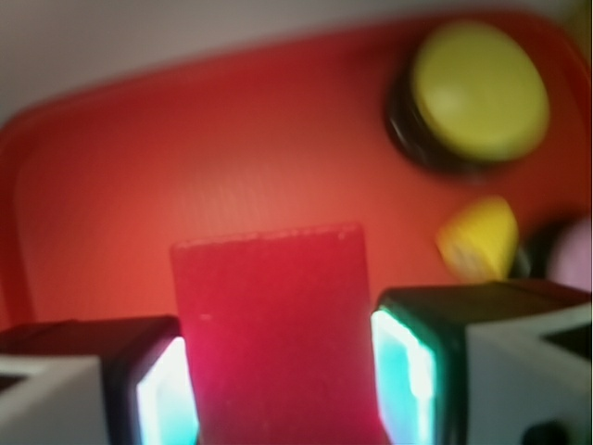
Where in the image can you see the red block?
[278, 333]

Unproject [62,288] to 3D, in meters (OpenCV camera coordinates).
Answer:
(-0.134, 0.038, 0.178)

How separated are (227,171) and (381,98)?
0.104 meters

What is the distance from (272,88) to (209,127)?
1.80 inches

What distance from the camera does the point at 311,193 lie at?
18.1 cm

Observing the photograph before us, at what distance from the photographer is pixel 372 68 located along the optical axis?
187 millimetres

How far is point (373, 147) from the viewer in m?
0.183

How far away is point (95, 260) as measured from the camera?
0.590 ft

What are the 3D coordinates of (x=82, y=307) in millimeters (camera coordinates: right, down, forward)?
(-120, 48, 177)

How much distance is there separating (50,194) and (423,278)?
0.233 m

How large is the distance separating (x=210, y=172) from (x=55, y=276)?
0.377ft

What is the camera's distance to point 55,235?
0.181 m

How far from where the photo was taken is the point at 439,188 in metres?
0.179

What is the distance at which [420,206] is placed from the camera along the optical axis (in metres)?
0.179

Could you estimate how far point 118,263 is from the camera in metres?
0.180
